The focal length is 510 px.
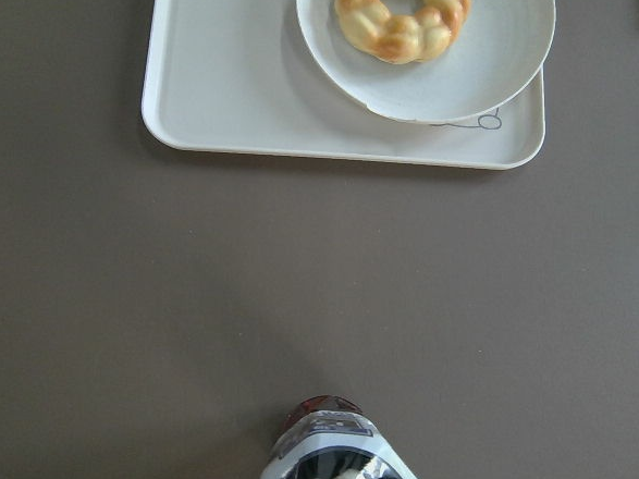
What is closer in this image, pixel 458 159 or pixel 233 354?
pixel 233 354

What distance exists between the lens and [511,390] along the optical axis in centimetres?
36.1

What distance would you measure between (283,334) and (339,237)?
0.08 metres

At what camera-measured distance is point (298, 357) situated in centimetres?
35.9

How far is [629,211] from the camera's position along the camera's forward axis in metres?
0.39

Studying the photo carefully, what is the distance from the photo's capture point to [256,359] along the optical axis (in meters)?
0.36

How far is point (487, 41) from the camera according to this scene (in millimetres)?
412

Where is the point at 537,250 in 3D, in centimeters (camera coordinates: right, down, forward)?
(16.4, 0.9, 38.3)

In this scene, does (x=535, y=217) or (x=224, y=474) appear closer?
(x=224, y=474)

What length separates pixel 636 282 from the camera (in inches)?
15.05

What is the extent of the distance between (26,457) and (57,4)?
0.34 metres

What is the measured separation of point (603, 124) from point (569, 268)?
0.400 feet

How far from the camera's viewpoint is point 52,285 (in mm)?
360

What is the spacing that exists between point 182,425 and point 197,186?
6.75 inches

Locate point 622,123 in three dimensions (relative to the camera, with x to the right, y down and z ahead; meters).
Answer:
(0.241, -0.092, 0.408)

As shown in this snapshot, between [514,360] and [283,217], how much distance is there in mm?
198

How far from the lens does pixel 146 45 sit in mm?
402

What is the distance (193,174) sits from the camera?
15.06 inches

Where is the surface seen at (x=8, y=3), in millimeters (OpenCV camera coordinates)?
(-251, -190, 404)

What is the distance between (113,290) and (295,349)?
0.14 m

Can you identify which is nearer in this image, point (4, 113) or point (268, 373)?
point (268, 373)
